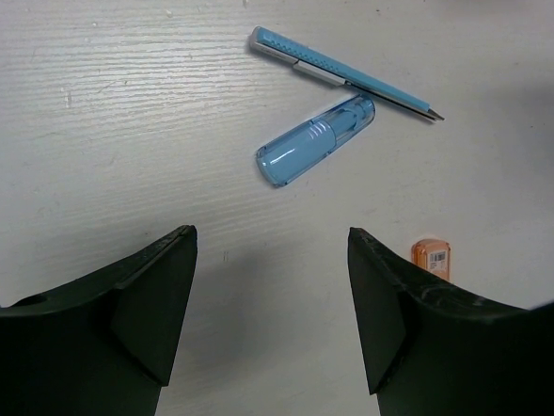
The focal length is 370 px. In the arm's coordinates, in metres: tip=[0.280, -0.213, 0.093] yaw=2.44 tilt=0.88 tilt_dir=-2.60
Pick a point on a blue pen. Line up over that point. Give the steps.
Blue pen: pixel (310, 62)
Where the gripper would land: (228, 213)
Gap right in the picture ≈ 0.047 m
Gap up in the picture ≈ 0.089 m
Picture right, in the arm's axes = (cos(yaw), sin(yaw)) = (cos(2.44), sin(2.44)) = (-0.764, 0.645)
Picture up, in the arm's axes = (-sin(yaw), cos(yaw)) = (-0.645, -0.764)
Move = gap right × picture right + gap up × picture up = 0.047 × (-0.764, 0.645) + 0.089 × (-0.645, -0.764) = (-0.093, -0.038) m
Target = tip + move = (0.280, -0.213) + (-0.093, -0.038) = (0.187, -0.251) m
Length of the move = √((-0.093)² + (-0.038)²) = 0.100 m
Lined up before the move (within 0.02 m)? 0.100 ≥ 0.02, so no
